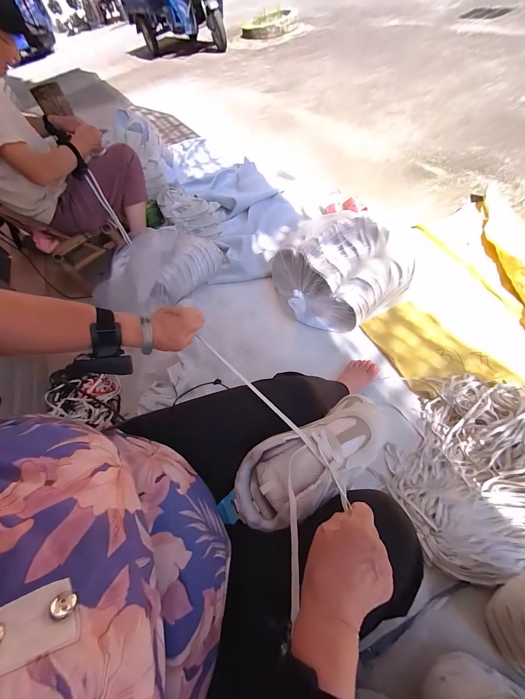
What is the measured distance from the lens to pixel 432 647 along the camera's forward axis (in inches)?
21.35

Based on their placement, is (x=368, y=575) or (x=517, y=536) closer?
(x=368, y=575)

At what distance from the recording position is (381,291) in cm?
88.6

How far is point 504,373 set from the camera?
2.528 ft

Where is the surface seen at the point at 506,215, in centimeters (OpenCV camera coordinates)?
(111.3, -61.3, 121.9)

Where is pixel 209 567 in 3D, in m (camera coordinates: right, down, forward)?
(-0.054, 0.221, 0.271)

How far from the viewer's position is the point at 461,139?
1.697 metres

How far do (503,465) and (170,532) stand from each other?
0.752 meters

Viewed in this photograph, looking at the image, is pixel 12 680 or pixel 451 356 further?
pixel 451 356

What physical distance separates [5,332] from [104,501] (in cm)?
23.3

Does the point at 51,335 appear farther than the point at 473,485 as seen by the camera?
No

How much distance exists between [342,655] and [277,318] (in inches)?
35.33

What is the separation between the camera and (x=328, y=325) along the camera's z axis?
0.962m

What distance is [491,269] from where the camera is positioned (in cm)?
103.2

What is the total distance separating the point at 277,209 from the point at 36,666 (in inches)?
60.13

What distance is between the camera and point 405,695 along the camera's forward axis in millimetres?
500

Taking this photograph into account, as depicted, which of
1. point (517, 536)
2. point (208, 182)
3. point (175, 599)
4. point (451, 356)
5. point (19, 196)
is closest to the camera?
point (175, 599)

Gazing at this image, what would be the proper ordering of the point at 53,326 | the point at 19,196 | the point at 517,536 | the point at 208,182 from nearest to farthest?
1. the point at 53,326
2. the point at 517,536
3. the point at 19,196
4. the point at 208,182

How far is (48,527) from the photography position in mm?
167

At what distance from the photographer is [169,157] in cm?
181.4

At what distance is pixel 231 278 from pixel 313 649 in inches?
43.95

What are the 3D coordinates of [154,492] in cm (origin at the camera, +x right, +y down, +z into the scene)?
(-11.3, 15.0, 28.2)

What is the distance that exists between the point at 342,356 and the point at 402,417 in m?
0.250
